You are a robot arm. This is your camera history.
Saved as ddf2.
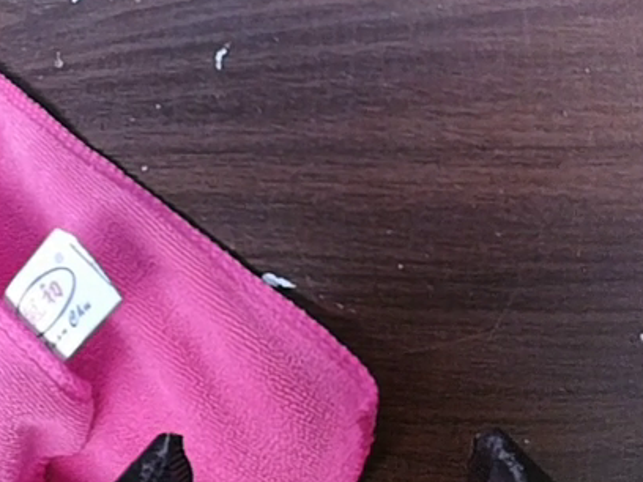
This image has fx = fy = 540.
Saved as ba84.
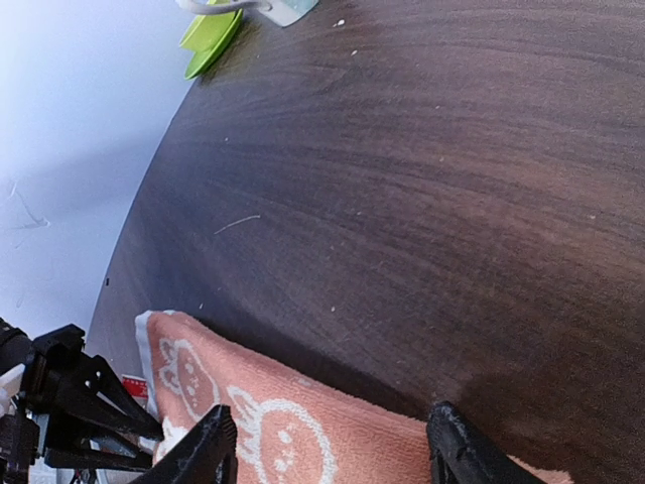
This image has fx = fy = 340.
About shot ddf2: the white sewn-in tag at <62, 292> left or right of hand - Left.
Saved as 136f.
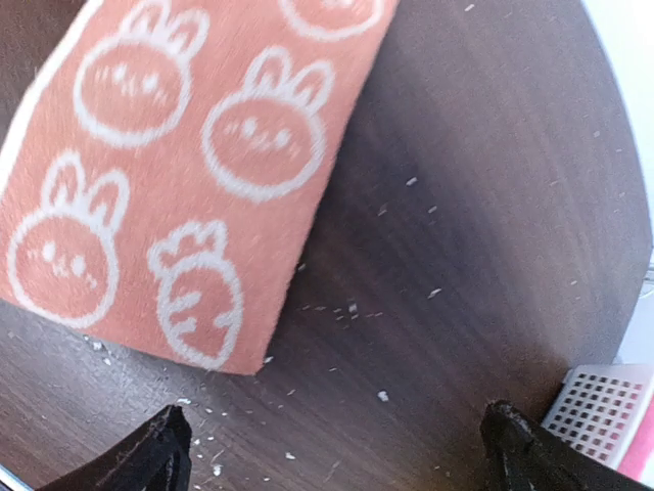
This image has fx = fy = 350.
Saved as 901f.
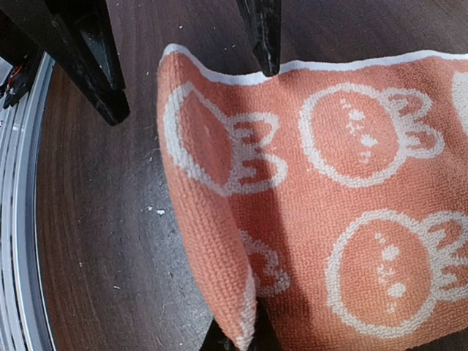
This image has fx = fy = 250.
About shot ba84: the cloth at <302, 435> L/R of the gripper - Left.
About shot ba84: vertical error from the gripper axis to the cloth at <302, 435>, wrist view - Down: 2.5 cm.
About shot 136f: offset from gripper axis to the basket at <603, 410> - Right: 24.8 cm; down: 14.4 cm.
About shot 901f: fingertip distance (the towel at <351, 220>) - 5.6 cm.
